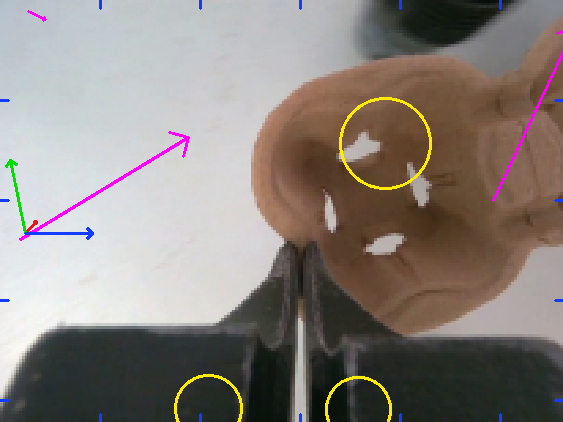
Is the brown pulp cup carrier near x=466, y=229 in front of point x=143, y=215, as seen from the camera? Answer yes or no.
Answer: yes
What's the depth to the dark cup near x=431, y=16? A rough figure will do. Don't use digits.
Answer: twenty-three centimetres
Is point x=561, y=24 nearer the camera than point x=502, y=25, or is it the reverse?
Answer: point x=561, y=24
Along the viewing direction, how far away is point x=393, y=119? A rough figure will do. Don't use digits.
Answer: sixteen centimetres
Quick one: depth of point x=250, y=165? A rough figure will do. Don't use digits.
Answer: thirty-three centimetres
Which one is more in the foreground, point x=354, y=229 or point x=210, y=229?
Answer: point x=354, y=229
